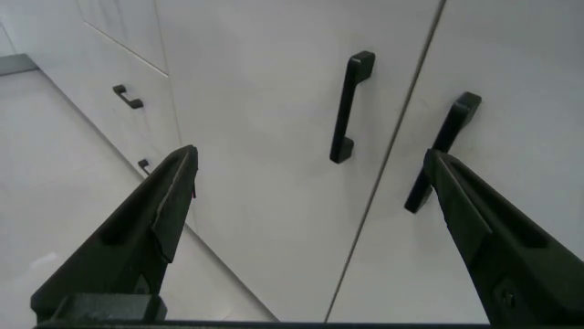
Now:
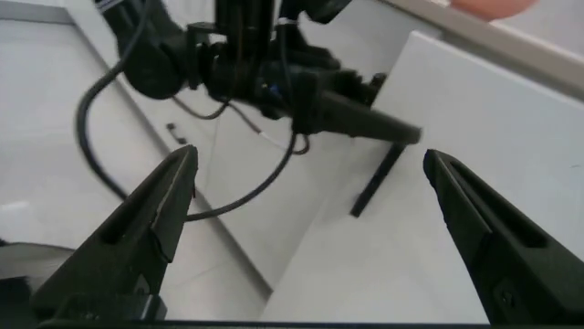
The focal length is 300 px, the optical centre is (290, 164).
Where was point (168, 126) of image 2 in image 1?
[140, 163]
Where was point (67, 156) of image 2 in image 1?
[46, 220]
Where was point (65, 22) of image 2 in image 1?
[28, 68]
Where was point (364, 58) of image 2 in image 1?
[327, 34]
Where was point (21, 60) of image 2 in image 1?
out of view
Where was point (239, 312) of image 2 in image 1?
out of view
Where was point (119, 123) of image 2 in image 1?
[99, 167]
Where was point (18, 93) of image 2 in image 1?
out of view
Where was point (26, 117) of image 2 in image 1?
out of view
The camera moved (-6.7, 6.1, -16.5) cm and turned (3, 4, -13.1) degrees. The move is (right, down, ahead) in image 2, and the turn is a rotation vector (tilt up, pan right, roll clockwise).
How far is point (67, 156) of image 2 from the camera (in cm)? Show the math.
Match in image 1: (46, 220)
Lens distortion: small
With the camera's turn undone = (46, 220) rotated by (-3, -4, 13.1) degrees = (-1, 177)
Parallax in x = -1 - 67 = -68 px
Pixels from centre = -1 - 290 = -291 px
Depth = (focal length * move right - pixels from centre * move ahead) / parallax = (300 * (-6.7) - (-291) * (-16.5)) / (-68) = (-2010 - 4801.5) / (-68) = -6811.5 / (-68) = 100.2 cm
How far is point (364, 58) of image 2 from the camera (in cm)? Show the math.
Match in image 1: (327, 34)
Lens distortion: small
With the camera's turn undone = (327, 34) rotated by (-3, -4, 13.1) degrees = (331, 62)
Parallax in x = 331 - 364 = -33 px
Pixels from centre = 331 - 290 = 41 px
Depth = (focal length * move right - pixels from centre * move ahead) / parallax = (300 * (-6.7) - 41 * (-16.5)) / (-33) = (-2010 - (-676.5)) / (-33) = -1333.5 / (-33) = 40.4 cm
